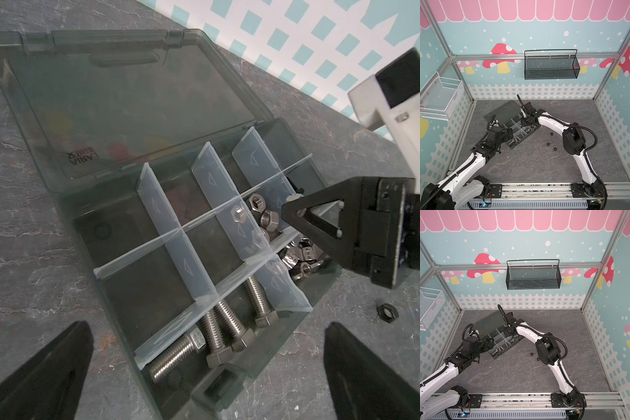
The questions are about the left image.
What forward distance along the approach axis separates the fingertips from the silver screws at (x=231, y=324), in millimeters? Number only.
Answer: 92
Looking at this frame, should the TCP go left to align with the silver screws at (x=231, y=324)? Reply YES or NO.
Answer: NO
